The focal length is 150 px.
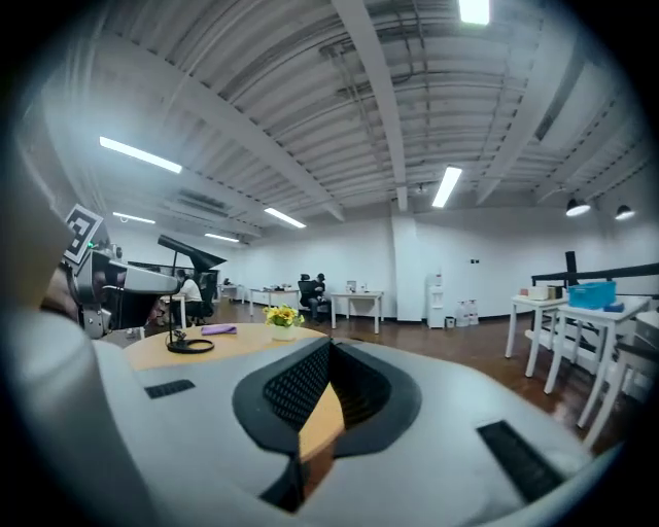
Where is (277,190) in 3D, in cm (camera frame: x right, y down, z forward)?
(-114.9, -151.8, 310.7)

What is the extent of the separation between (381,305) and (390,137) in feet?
10.906

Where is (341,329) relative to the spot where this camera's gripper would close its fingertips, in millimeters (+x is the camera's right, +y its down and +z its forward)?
(221, 1333, 2863)

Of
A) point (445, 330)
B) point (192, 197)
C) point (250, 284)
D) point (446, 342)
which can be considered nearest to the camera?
point (446, 342)

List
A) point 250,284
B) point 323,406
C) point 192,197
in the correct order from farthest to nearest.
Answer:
point 250,284 → point 192,197 → point 323,406

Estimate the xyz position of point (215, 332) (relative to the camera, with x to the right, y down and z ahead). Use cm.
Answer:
(-61.9, 38.9, 68.3)

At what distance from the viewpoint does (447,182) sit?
1.743 metres

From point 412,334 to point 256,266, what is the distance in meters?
5.328

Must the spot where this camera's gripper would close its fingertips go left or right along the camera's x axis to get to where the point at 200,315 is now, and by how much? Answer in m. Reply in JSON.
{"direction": "left", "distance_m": 2.253}

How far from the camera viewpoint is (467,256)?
2797 millimetres

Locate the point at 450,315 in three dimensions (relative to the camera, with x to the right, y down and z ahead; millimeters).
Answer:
(2627, 1198, 2819)

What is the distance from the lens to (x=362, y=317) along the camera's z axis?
3784 millimetres

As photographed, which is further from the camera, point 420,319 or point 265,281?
point 265,281

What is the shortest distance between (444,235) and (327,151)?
300.5 cm

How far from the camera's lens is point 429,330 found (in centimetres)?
252.3

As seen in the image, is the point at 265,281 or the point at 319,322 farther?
the point at 265,281

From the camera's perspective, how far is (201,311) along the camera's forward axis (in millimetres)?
2165

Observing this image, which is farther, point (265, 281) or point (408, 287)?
point (265, 281)

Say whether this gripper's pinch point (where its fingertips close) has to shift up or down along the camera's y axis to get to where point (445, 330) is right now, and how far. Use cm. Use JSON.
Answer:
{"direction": "down", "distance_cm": 127.1}

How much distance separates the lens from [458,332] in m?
2.193

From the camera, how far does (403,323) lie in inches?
124.54

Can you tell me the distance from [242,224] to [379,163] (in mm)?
4596

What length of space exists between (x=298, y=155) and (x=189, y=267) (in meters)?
5.476

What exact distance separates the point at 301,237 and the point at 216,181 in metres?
2.767

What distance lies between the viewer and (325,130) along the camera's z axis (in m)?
1.660

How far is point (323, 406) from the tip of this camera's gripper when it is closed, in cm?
34.6

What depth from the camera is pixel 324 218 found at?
4439 mm
